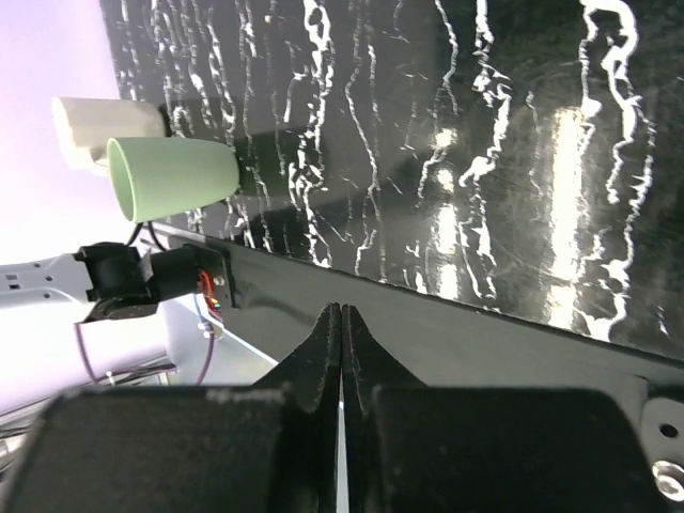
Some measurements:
Q: Relative to the camera, is the point at x=665, y=197 nearer than the point at x=570, y=216? Reply YES or NO.
A: YES
Q: For this image, determine the depth of the point at x=102, y=267. Give it in inches. Round it.
A: about 18 inches
Q: At what distance from the camera does the point at x=504, y=239 appear, in inches? Round it.
A: about 9 inches
Q: Give the depth of the point at x=336, y=189 relative to the camera. Give it in inches. Round it.
A: about 12 inches
